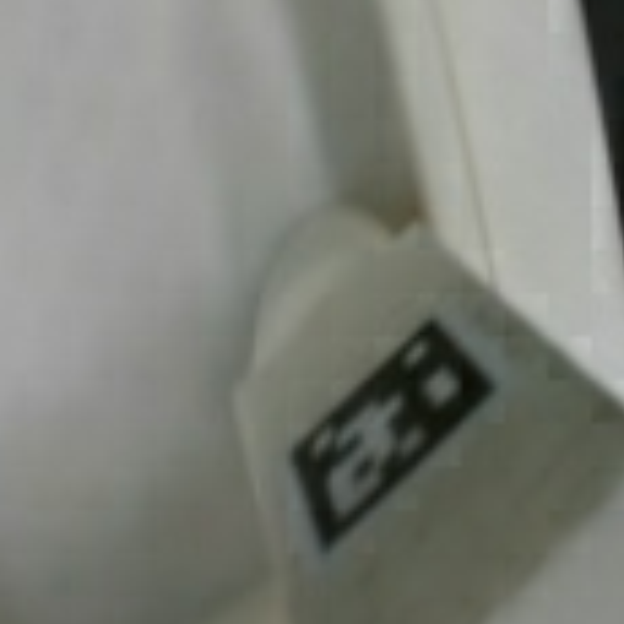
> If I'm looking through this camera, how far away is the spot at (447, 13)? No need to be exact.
13 cm, roughly.
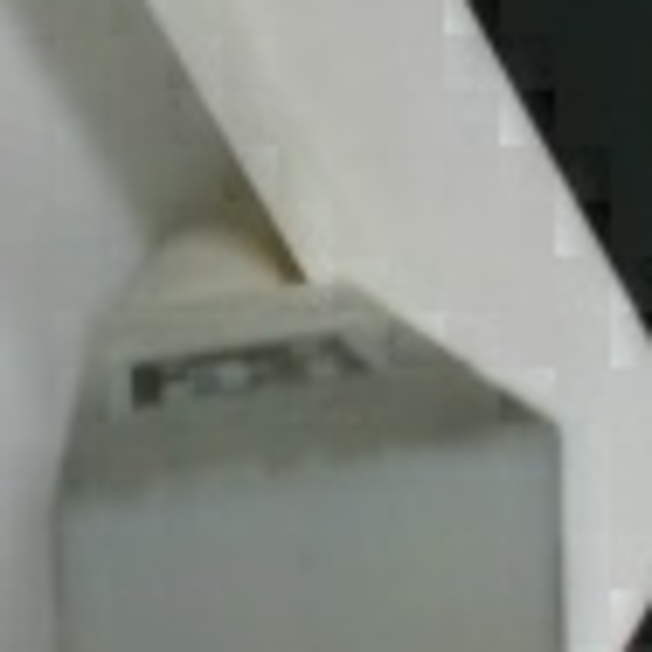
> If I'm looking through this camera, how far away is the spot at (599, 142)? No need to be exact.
17 cm, roughly.
